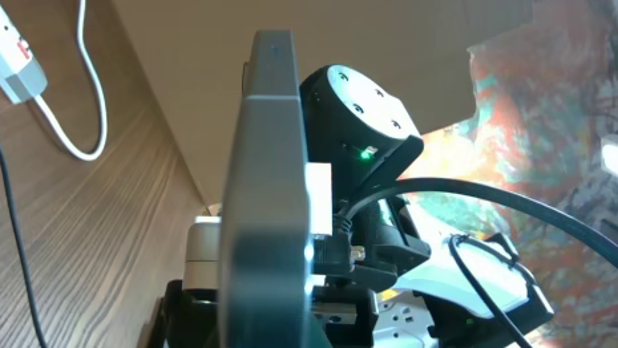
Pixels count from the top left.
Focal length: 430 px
What's farther from the viewpoint: the surface at [602, 9] or the surface at [589, 211]? Answer in a sentence.
The farther one is the surface at [589, 211].
From the camera, how far is the surface at [87, 223]? [metres] Tell me briefly.
About 0.50 m from the camera.
From this vantage point, how far off is the surface at [198, 308]? [metres] Answer in a sentence.
I'd say 0.18 m.
distance camera the surface at [176, 270]
[metres] Answer in a sentence.
It's about 0.72 m away.
depth of the surface at [501, 118]
[metres] Tell me briefly.
Close to 2.50 m.
I want to know how far the surface at [588, 311] is from the camera. [metres] Answer in a sentence.
It's 3.09 m away.
